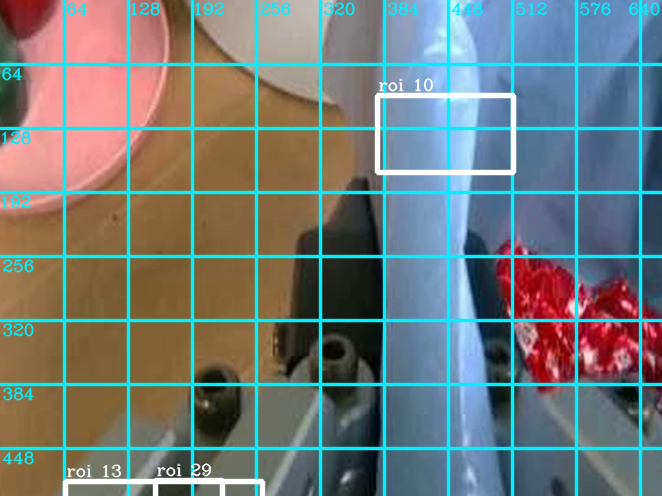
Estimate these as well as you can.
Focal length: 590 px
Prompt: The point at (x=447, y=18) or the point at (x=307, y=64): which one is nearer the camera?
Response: The point at (x=447, y=18)

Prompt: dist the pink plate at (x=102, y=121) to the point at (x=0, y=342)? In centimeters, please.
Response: 14.9 centimeters

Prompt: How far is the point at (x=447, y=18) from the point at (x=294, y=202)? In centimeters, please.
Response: 39.1 centimeters

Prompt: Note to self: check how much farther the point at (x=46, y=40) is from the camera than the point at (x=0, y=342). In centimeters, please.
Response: 7.8 centimeters

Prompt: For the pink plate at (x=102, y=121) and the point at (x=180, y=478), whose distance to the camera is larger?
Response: The pink plate at (x=102, y=121)

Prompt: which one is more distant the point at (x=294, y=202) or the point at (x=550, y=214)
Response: The point at (x=294, y=202)

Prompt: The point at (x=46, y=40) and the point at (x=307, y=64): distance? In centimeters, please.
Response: 22.7 centimeters

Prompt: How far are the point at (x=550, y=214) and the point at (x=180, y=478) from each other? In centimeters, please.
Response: 20.5 centimeters

